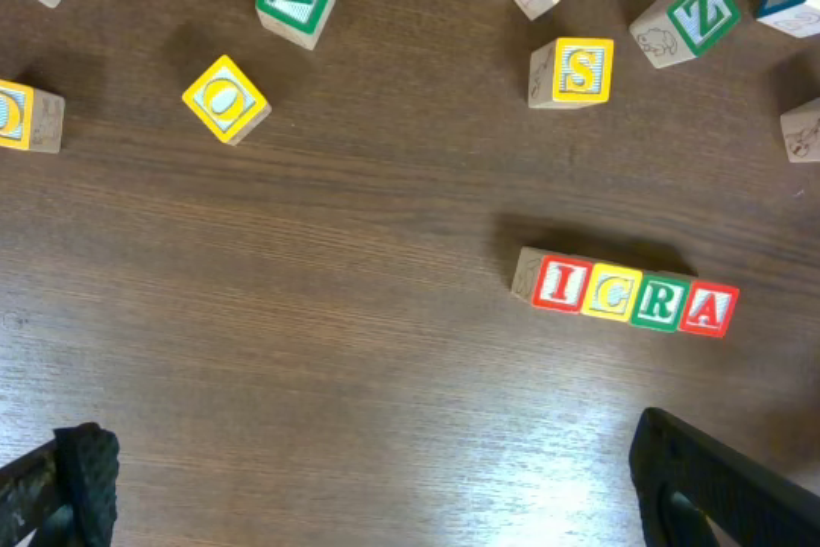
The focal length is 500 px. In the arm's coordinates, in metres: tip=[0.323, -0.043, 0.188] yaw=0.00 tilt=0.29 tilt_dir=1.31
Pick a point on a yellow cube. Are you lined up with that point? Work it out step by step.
Yellow cube: pixel (617, 281)
Spot straight below the gripper: (331, 273)
Error right in the image ≈ 0.160 m
Error up in the image ≈ -0.001 m
Image right, in the arm's axes = (cos(yaw), sin(yaw)) = (cos(0.00), sin(0.00)) = (1.000, 0.000)
Image up, in the arm's axes = (-sin(yaw), cos(yaw)) = (0.000, 1.000)
Move = error right × image right + error up × image up = 0.160 × (1.000, 0.000) + (-0.001) × (0.000, 1.000) = (0.160, -0.001) m
New position = tip + move = (0.323, -0.043) + (0.160, -0.001) = (0.483, -0.044) m
Distance to move = √(0.160² + (-0.001)²) = 0.160 m
Lined up (within 0.02 m)? 0.160 ≥ 0.02, so no
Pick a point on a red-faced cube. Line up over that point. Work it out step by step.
Red-faced cube: pixel (708, 313)
Spot straight below the gripper: (331, 273)
Error right in the image ≈ 0.218 m
Error up in the image ≈ -0.021 m
Image right, in the arm's axes = (cos(yaw), sin(yaw)) = (cos(0.00), sin(0.00)) = (1.000, 0.000)
Image up, in the arm's axes = (-sin(yaw), cos(yaw)) = (0.000, 1.000)
Move = error right × image right + error up × image up = 0.218 × (1.000, 0.000) + (-0.021) × (0.000, 1.000) = (0.218, -0.021) m
New position = tip + move = (0.323, -0.043) + (0.218, -0.021) = (0.541, -0.064) m
Distance to move = √(0.218² + (-0.021)²) = 0.219 m
Lined up before the move (within 0.02 m)? 0.219 ≥ 0.02, so no
